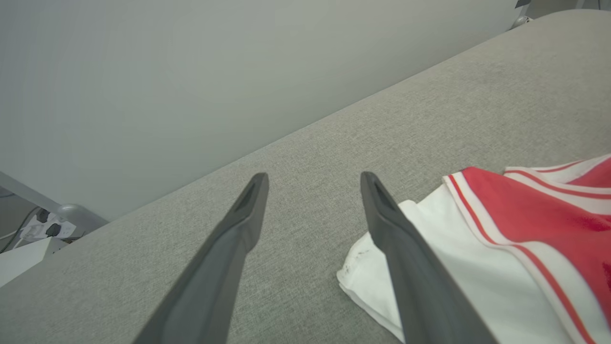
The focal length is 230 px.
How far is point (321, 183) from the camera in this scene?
0.215 m

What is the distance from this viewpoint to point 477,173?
6.89 inches

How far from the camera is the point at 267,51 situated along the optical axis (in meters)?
0.394

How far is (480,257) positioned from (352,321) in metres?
0.093

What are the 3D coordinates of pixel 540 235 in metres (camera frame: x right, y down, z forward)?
(0.154, 0.047, 0.144)

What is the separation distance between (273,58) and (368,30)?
195mm

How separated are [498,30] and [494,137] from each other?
612 millimetres

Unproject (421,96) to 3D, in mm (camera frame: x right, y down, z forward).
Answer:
(143, -84, 283)

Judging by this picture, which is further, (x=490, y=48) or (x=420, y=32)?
(x=420, y=32)

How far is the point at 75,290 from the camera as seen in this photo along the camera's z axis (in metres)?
0.194

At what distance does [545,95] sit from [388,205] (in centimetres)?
29.2

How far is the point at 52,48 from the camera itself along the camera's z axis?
277mm

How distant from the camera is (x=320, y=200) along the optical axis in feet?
0.665

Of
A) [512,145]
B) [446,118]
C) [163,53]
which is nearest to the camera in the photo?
[512,145]

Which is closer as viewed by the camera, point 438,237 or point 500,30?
point 438,237

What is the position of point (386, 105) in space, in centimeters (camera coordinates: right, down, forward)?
(10.2, -7.2, 28.6)

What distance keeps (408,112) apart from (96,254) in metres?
0.356

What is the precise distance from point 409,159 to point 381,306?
0.128 metres

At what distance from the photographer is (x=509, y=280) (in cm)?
13.7

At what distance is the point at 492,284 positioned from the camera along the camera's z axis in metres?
0.138

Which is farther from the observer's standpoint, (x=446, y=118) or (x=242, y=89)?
(x=242, y=89)

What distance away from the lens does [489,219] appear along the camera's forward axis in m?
0.159

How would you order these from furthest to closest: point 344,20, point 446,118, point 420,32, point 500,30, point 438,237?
point 500,30 > point 420,32 > point 344,20 > point 446,118 > point 438,237
